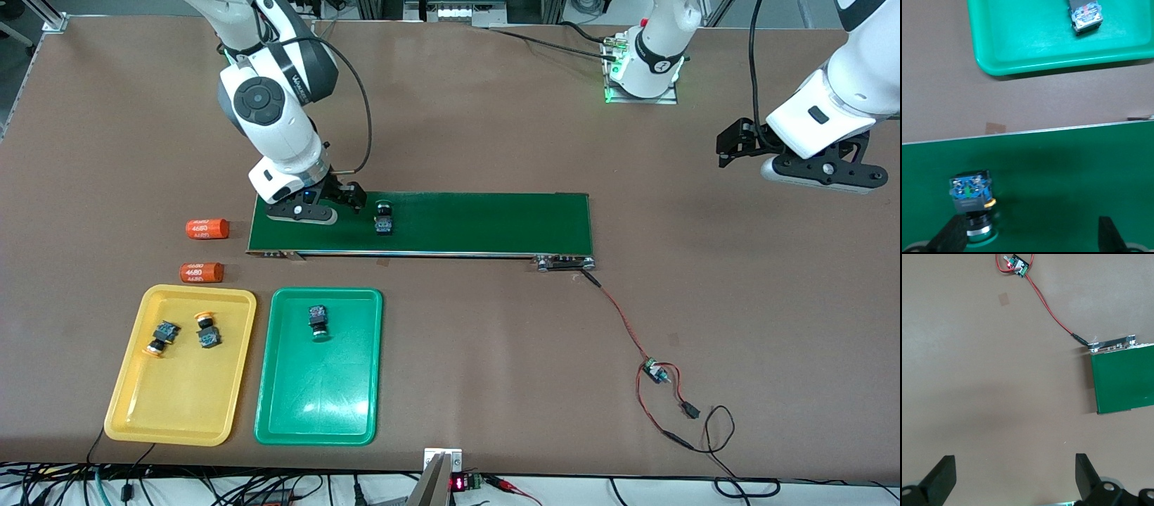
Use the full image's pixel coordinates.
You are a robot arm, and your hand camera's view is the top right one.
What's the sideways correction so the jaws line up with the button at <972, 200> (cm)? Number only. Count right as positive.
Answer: -7
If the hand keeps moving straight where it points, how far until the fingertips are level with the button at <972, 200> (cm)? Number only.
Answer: 7
